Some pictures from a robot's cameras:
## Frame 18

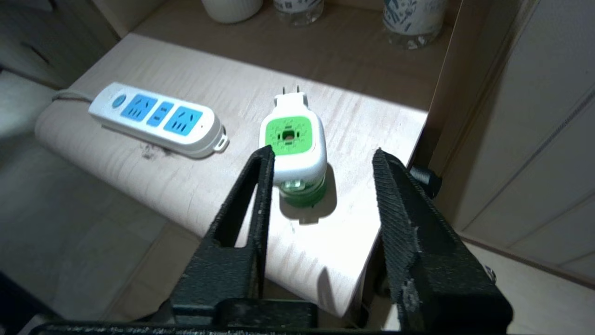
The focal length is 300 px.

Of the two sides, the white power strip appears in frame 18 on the left.
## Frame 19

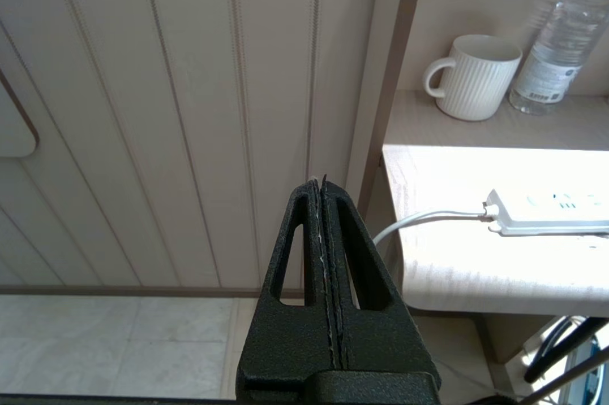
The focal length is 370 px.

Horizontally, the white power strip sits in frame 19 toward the right.
